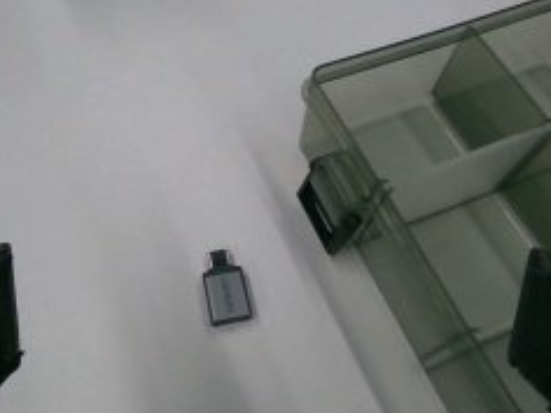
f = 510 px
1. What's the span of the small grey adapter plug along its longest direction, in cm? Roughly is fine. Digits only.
3
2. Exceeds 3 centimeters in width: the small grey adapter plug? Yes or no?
no
